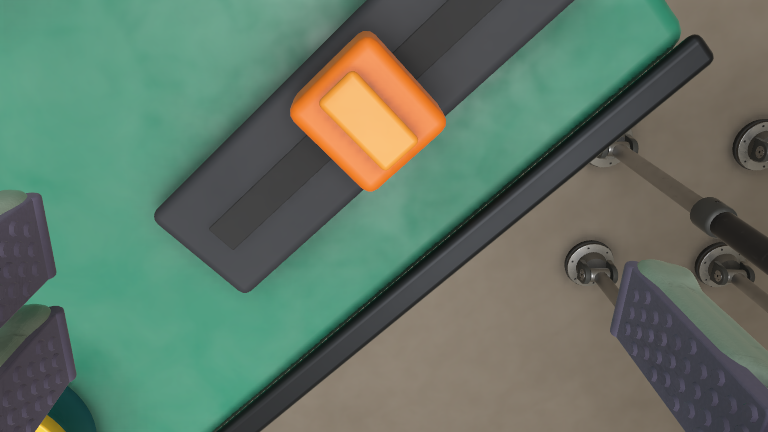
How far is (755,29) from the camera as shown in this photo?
1.056 meters

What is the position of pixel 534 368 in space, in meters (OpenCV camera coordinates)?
(0.328, 0.333, 1.315)

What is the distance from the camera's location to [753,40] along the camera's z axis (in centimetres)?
106.4

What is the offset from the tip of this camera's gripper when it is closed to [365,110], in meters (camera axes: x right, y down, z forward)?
(0.000, -0.062, 0.129)

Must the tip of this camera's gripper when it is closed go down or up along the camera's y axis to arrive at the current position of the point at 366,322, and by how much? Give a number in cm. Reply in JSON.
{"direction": "down", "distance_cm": 4.9}

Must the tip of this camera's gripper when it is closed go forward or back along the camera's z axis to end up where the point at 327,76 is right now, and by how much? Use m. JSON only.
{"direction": "forward", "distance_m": 0.131}

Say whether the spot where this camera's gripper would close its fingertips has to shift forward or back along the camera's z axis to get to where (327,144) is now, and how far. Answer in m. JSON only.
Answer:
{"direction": "forward", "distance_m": 0.141}

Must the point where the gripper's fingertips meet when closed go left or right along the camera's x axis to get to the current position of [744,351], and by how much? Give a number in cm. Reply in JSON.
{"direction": "right", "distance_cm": 6.8}

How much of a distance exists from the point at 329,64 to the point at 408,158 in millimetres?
56

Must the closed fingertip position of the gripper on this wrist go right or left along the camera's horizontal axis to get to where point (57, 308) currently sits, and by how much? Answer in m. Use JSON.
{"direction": "left", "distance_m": 0.061}

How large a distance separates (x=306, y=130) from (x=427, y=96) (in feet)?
0.185

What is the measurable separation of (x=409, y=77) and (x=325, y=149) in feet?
0.163

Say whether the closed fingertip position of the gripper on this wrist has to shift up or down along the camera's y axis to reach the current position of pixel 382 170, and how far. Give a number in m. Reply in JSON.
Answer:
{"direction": "up", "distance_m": 0.038}

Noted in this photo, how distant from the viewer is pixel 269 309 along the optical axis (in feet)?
1.221

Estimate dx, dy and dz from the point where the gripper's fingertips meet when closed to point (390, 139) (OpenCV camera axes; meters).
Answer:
(0.011, -0.050, 0.135)

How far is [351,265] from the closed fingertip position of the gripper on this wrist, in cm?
23.3

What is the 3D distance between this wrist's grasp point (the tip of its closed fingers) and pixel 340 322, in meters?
0.255

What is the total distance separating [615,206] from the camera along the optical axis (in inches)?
46.23

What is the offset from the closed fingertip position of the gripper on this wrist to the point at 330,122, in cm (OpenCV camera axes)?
(-1.6, -5.8, 13.6)

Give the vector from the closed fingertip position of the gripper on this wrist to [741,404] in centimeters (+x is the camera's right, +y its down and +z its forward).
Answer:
(6.4, 1.3, -3.8)
